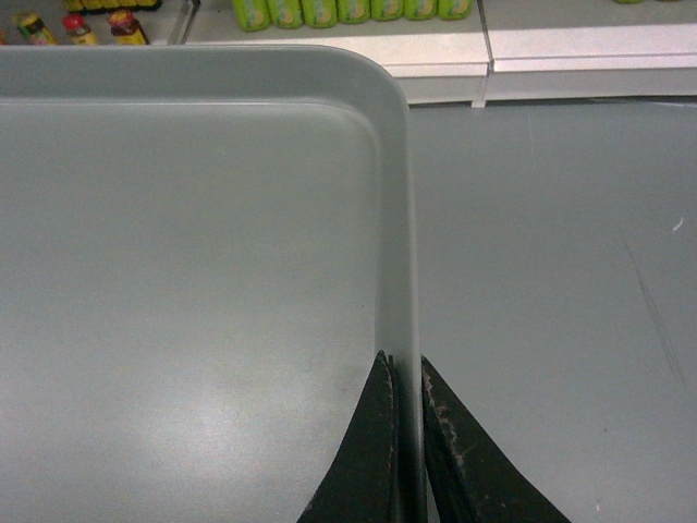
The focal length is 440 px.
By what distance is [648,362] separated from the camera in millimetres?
878

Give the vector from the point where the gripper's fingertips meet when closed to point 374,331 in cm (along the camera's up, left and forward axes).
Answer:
(0.7, 0.5, 0.6)

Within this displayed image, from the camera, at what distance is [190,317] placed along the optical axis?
0.368ft

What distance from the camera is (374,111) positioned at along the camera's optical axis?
0.141m

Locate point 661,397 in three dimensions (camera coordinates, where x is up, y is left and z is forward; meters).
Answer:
(-0.254, -0.599, 0.844)

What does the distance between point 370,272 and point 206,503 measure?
0.218 ft

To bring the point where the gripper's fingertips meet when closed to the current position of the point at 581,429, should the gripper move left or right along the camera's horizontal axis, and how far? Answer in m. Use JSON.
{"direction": "right", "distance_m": 0.421}

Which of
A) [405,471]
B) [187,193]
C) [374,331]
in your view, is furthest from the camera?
[187,193]

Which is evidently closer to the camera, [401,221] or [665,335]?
[401,221]

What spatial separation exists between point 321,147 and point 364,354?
71mm

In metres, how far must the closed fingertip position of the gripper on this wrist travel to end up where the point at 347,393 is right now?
0.013

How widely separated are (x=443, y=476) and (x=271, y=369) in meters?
0.049

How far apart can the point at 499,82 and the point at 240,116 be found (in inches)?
49.25

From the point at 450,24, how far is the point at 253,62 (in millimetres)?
1336

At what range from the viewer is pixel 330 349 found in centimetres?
10.5

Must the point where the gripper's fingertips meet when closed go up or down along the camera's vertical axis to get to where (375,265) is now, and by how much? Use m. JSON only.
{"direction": "up", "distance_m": 0.024}

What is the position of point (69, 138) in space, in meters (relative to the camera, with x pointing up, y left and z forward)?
(0.043, 0.096, 0.144)

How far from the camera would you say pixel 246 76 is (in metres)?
0.145

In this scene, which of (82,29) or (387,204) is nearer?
(387,204)

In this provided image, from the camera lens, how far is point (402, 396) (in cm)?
8.7

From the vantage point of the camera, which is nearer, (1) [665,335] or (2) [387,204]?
(2) [387,204]

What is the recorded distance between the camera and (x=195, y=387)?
10.2 centimetres

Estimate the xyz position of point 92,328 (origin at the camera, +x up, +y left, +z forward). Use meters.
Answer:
(-0.016, 0.068, 0.112)

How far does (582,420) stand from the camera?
32.75 inches

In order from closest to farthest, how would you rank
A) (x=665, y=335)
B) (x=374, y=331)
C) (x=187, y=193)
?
(x=374, y=331) < (x=187, y=193) < (x=665, y=335)

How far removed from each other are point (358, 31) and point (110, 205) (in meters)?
1.334

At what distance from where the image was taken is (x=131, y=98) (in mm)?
154
